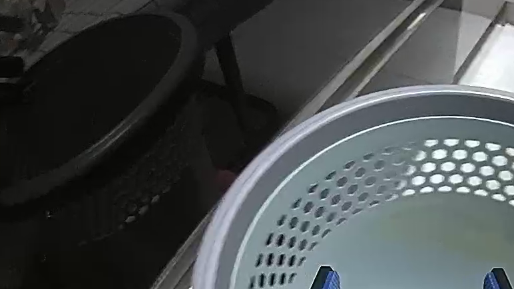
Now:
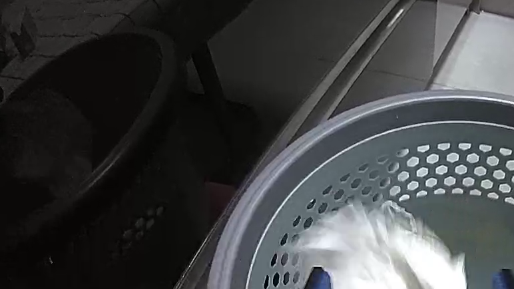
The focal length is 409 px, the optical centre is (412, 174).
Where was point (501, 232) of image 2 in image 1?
[503, 236]
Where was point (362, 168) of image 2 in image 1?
[367, 157]
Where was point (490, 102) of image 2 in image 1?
[501, 100]
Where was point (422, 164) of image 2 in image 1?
[429, 158]
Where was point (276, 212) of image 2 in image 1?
[275, 192]
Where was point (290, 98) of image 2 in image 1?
[304, 86]
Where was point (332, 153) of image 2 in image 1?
[337, 138]
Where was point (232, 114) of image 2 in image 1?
[244, 95]
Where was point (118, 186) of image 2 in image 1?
[123, 151]
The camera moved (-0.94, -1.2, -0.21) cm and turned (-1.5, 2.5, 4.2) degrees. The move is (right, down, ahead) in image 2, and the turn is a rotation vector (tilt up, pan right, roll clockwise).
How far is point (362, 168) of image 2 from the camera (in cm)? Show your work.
Same point in image 1: (367, 157)
Lens distortion: small
Without the rotation = (367, 157) rotated by (1.5, -2.5, -4.2) degrees = (347, 150)
Shift in y = 150 - 168 = -18 px
Pixels from centre = 150 - 174 = -24 px
Depth = (focal length * move down - pixels from centre * move ahead) / shift = (409 * (-1.2) - (-24) * (-0.21)) / (-18) = (-490.8 - 5.04) / (-18) = -495.84 / (-18) = 27.5 cm
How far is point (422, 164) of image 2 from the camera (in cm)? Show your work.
Same point in image 1: (429, 158)
Lens distortion: small
Without the rotation = (429, 158) rotated by (1.5, -2.5, -4.2) degrees = (410, 147)
Shift in y = 147 - 164 = -17 px
Pixels from centre = 147 - 174 = -27 px
Depth = (focal length * move down - pixels from centre * move ahead) / shift = (409 * (-1.2) - (-27) * (-0.21)) / (-17) = (-490.8 - 5.67) / (-17) = -496.47 / (-17) = 29.2 cm
